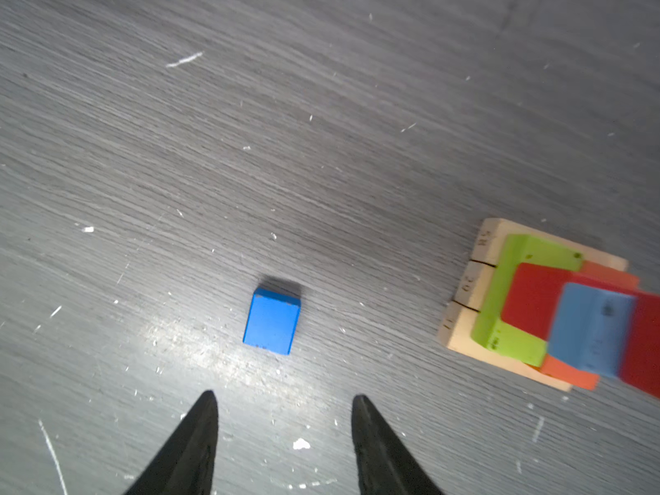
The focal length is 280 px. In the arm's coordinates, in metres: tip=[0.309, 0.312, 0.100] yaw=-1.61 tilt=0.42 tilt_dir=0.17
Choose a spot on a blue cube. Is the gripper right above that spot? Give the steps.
Blue cube: pixel (271, 321)
Spot straight below the gripper: (297, 332)
Error right in the picture ≈ -0.015 m
Error up in the picture ≈ 0.006 m
Picture right, in the arm's axes = (cos(yaw), sin(yaw)) = (cos(-1.61), sin(-1.61)) = (-0.039, -0.999)
Picture up, in the arm's axes = (-sin(yaw), cos(yaw)) = (0.999, -0.039)
Move = error right × picture right + error up × picture up = -0.015 × (-0.039, -0.999) + 0.006 × (0.999, -0.039) = (0.007, 0.015) m
New position = tip + move = (0.309, 0.312) + (0.007, 0.015) = (0.316, 0.327) m
Length of the move = √(0.007² + 0.015²) = 0.017 m
Lined up (within 0.02 m)? 0.017 < 0.02, so yes
